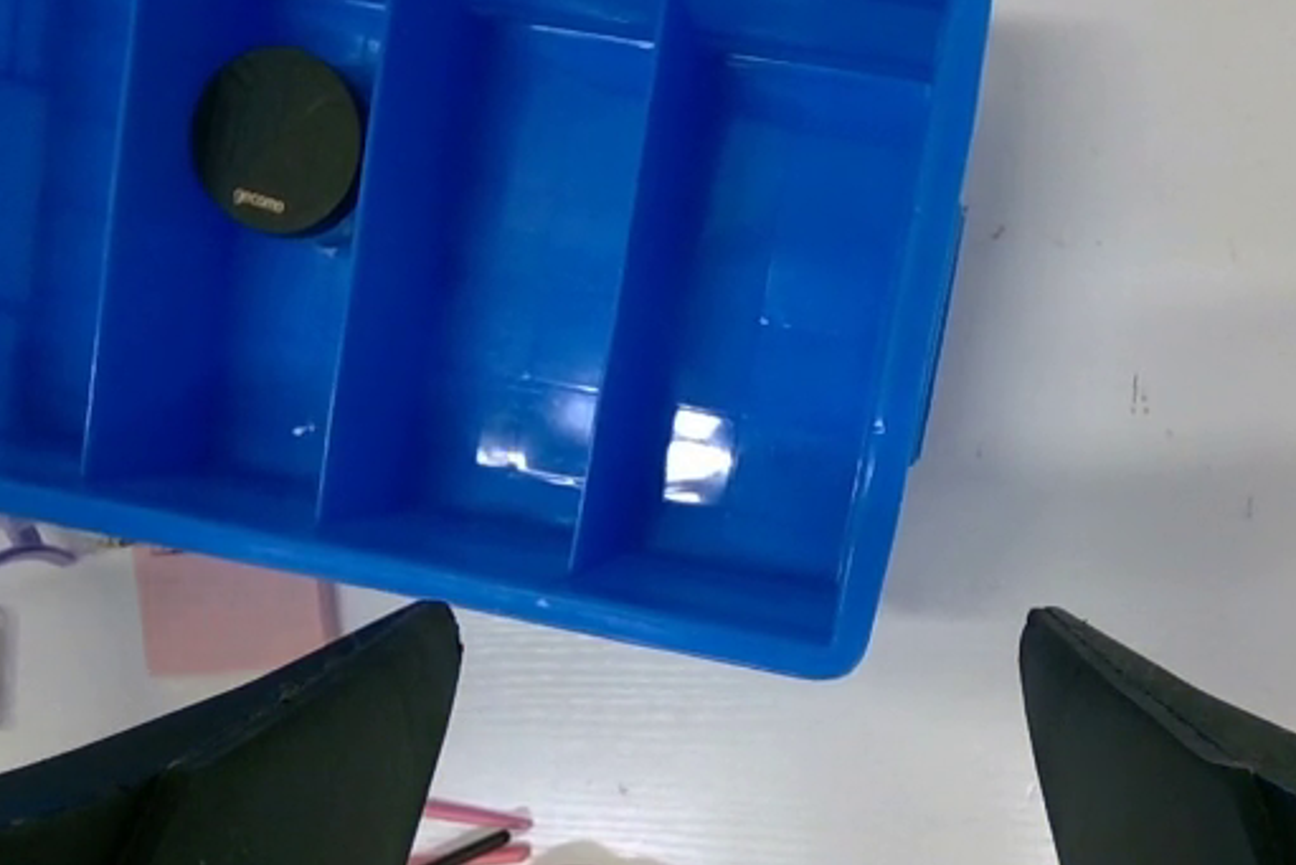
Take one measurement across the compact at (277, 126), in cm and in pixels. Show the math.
Physical size ≈ 6.1 cm
Endpoints: (277, 46), (277, 234)
Size in the image = 234 - 46 = 188 px
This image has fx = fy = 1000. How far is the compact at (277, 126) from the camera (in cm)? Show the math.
Depth = focal length * physical size / size in the image = 1000 * 6.1 / 188 = 32.4 cm
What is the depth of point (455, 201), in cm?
34.8
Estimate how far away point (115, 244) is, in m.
0.312
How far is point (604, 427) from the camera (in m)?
0.305
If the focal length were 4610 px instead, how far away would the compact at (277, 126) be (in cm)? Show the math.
Depth = focal length * physical size / size in the image = 4610 * 6.1 / 188 = 149.6 cm
